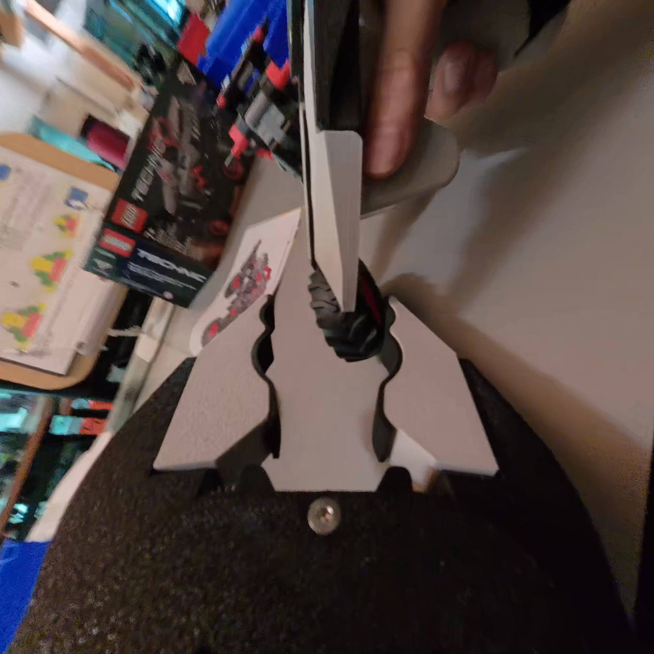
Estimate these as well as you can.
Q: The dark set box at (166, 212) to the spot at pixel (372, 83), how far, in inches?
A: Approx. 14.0 inches
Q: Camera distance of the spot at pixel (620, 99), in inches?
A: Approx. 4.7 inches
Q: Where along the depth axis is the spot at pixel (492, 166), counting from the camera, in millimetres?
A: Approx. 152 millimetres
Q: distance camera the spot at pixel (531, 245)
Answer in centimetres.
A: Approx. 12.6 centimetres
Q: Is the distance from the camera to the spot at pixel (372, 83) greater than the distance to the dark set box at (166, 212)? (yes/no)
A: No
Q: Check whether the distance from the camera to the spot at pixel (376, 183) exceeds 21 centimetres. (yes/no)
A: No
